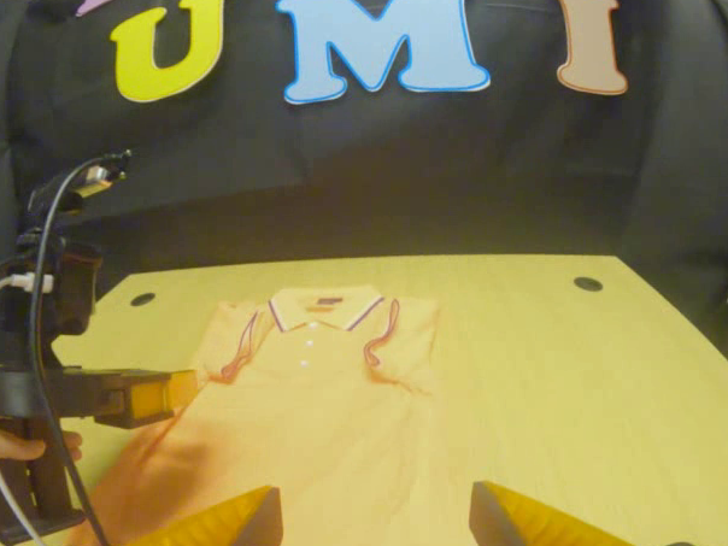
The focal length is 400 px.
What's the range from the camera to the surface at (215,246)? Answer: ~755mm
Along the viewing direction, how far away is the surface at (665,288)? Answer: ~636mm
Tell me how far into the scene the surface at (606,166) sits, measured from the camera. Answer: ~616mm
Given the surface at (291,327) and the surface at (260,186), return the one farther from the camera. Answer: the surface at (260,186)
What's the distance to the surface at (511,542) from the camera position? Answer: ~83mm
